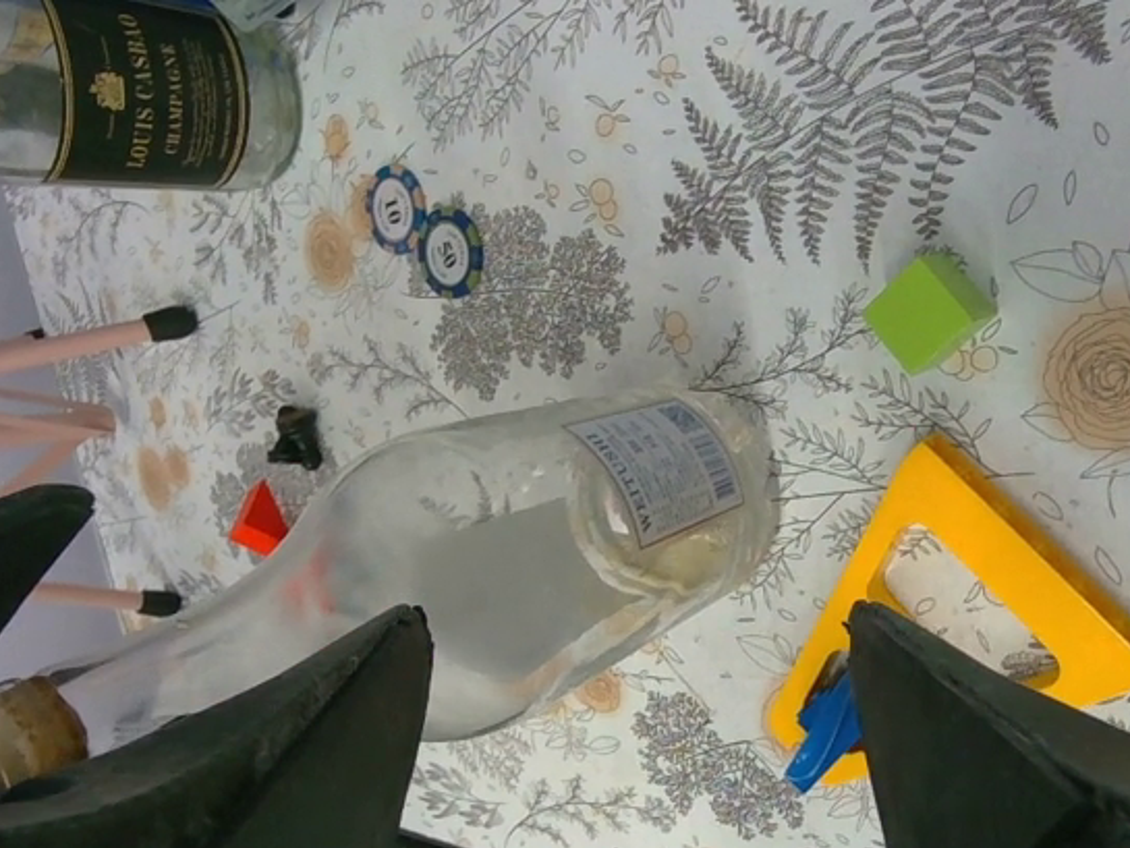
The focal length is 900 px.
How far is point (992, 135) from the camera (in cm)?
26.0
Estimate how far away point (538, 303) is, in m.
0.38
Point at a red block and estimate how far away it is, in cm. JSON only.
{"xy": [258, 523], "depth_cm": 53.0}
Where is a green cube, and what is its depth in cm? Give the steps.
Pixel: (929, 309)
Opposite edges: (887, 347), (965, 276)
Span in pixels = √((965 - 887)² + (347 - 276)²) = 105 px
True span ≈ 2.9 cm
Depth = focal length · true span / span in pixels = 900 · 2.9 / 105 = 24.9 cm
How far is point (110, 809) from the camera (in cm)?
6.4
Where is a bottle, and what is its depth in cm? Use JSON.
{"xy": [21, 92], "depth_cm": 34.3}
